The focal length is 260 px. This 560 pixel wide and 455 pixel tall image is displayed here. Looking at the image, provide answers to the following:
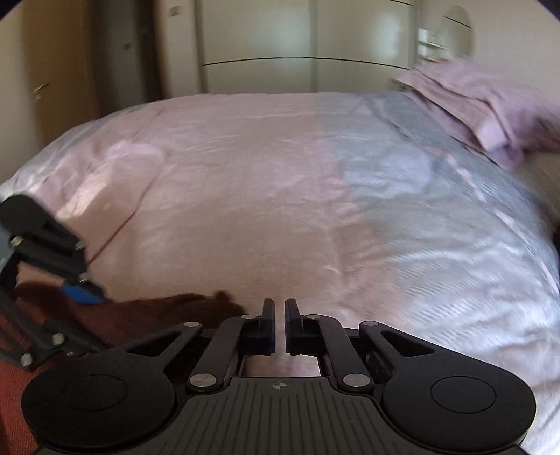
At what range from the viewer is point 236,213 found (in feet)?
1.180

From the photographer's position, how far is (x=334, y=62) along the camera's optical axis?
5.051ft

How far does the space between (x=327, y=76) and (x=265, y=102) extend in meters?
1.104

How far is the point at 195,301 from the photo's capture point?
0.236m

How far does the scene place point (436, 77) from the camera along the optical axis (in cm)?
72.8

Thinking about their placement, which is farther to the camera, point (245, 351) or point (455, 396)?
point (245, 351)

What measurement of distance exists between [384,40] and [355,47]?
9.17 inches

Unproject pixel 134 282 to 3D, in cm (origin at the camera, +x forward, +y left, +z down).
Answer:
(25.8, 16.6, 4.3)

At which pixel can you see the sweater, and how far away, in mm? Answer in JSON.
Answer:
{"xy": [151, 315], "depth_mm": 218}

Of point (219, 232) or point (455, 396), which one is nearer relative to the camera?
point (455, 396)

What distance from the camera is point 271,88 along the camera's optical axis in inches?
68.12

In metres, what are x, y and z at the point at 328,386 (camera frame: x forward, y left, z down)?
(0.056, -0.011, 0.034)

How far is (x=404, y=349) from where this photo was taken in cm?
7.4

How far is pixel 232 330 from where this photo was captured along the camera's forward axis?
0.285ft

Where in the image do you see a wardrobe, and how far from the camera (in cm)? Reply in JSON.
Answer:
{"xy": [308, 46], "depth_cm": 148.1}

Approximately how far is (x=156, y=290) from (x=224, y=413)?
0.239 meters

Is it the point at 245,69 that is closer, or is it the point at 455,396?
the point at 455,396

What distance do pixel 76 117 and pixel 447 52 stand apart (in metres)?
2.831

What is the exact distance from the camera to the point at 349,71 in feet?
5.159
